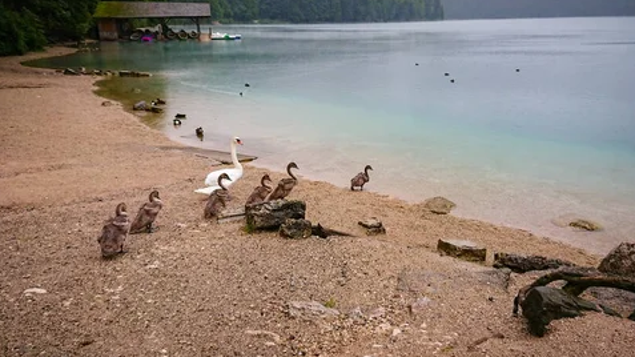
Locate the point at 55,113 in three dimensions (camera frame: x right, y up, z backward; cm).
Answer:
(-959, 238, -1956)

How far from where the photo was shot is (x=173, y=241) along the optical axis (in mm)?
7824

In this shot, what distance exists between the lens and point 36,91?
962 inches

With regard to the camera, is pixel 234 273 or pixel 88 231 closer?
pixel 234 273

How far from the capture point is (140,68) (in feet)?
133

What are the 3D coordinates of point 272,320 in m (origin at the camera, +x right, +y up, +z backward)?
(-0.46, -1.47, -5.47)

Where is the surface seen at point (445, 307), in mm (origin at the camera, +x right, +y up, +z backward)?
(1394, -1398, -5635)

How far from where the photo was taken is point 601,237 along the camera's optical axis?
1018 centimetres

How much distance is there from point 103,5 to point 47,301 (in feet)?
219

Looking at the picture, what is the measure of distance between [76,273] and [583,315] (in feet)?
19.0

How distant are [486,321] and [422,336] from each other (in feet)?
2.43

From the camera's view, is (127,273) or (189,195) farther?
(189,195)

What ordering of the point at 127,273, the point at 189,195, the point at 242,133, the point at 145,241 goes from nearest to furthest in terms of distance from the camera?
1. the point at 127,273
2. the point at 145,241
3. the point at 189,195
4. the point at 242,133

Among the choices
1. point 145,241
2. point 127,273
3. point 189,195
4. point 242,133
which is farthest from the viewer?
point 242,133

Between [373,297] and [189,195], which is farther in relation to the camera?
[189,195]

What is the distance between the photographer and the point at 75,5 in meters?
52.6

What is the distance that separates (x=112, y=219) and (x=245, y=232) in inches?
76.5

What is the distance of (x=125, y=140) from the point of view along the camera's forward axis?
53.5 feet

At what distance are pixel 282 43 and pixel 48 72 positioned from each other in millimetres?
50699

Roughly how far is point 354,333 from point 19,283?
3977mm

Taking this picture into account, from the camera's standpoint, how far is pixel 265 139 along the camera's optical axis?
764 inches

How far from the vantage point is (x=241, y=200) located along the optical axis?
10887 mm

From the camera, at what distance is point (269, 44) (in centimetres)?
7652
